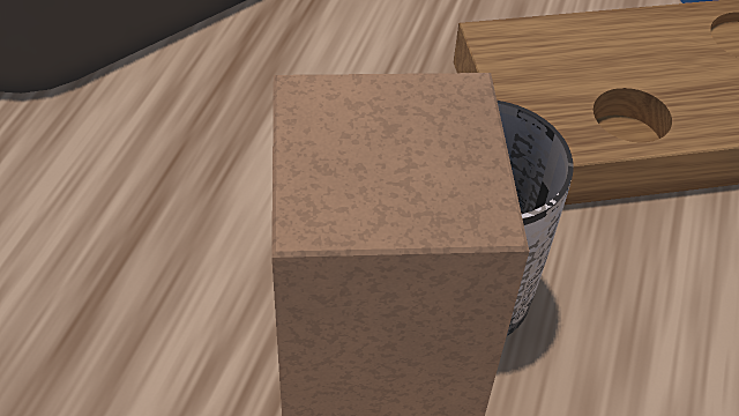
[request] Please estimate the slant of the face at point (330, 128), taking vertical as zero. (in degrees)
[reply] 90 degrees
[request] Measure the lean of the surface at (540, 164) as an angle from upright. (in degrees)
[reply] 0 degrees
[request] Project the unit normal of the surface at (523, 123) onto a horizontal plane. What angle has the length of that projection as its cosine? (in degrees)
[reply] 0 degrees
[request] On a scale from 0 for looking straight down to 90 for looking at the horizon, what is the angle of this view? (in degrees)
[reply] 41 degrees
